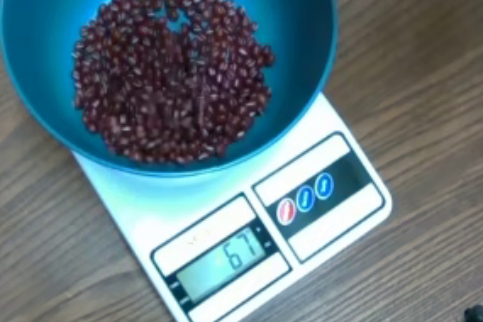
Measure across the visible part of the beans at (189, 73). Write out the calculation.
True size ≈ 11.1 cm
Edge pixels: (75, 66), (265, 78)
Size in the image = √((265 - 75)² + (78 - 66)²) = 190 px
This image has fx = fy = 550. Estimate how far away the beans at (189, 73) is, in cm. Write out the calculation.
Distance from the camera = focal length · true size / size in the image = 550 · 11.1 / 190 = 32.1 cm
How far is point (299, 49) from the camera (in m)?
0.309
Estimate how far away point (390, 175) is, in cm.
36.3
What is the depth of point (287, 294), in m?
0.341
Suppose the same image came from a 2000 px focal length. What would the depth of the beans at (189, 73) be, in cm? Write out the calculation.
Distance from the camera = focal length · true size / size in the image = 2000 · 11.1 / 190 = 116.8 cm
